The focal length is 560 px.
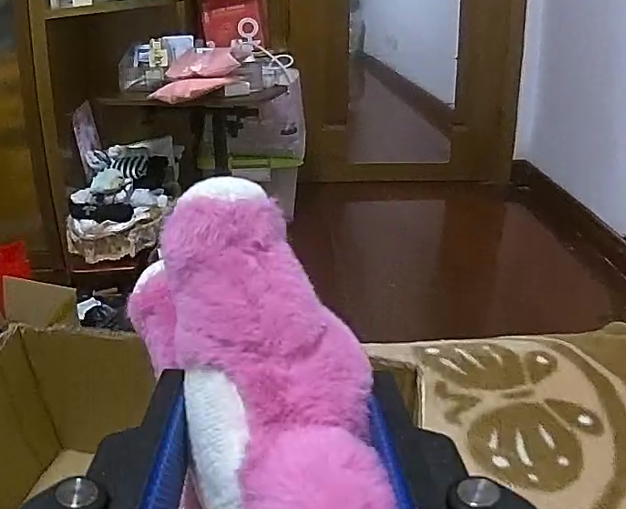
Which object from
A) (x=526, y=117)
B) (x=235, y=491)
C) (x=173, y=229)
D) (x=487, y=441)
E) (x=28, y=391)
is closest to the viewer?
(x=235, y=491)

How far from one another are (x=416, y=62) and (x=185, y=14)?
0.896m

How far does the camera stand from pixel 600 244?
5.103 feet

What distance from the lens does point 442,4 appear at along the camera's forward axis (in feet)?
5.983

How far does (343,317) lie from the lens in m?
1.332

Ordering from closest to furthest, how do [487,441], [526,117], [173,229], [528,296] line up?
[173,229] → [487,441] → [528,296] → [526,117]

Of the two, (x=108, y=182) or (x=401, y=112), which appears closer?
(x=108, y=182)

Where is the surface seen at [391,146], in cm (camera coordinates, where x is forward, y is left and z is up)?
(209.9, -30.0, 40.8)

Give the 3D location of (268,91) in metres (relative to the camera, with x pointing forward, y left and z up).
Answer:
(1.255, 0.100, 0.374)

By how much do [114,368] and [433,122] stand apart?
191.9 cm

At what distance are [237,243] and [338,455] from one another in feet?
0.147

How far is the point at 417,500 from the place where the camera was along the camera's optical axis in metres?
0.077

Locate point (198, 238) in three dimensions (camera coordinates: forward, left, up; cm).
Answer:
(10.9, 2.3, 0.3)

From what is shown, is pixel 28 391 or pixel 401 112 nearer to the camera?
pixel 28 391

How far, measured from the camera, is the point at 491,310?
1.369 m

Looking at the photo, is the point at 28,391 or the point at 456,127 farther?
the point at 456,127

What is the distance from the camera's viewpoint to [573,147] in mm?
1703

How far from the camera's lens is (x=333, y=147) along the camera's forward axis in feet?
6.581

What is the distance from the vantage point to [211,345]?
10.4 cm

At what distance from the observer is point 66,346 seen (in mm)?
308

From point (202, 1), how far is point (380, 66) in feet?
2.307

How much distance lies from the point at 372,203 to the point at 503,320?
2.442ft

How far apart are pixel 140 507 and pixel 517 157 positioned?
7.266 feet
